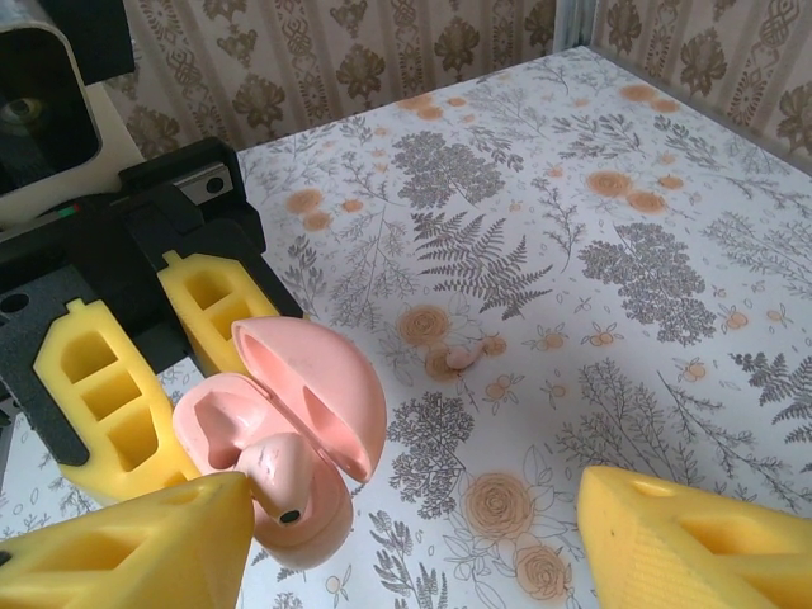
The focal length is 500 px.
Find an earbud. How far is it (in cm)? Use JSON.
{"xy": [277, 463], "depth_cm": 8.8}
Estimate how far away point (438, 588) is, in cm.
26.9
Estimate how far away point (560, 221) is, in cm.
44.8
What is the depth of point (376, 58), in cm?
66.5
